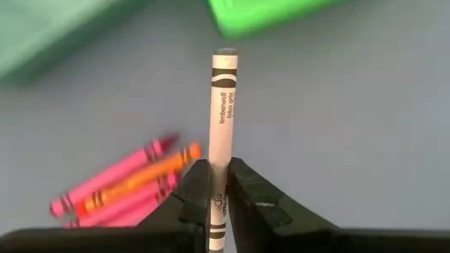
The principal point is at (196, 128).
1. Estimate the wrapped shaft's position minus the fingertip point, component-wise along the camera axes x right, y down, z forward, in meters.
(-0.002, -0.005, -0.011)
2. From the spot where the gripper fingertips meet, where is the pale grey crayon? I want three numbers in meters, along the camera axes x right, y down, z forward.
(-0.001, -0.024, -0.014)
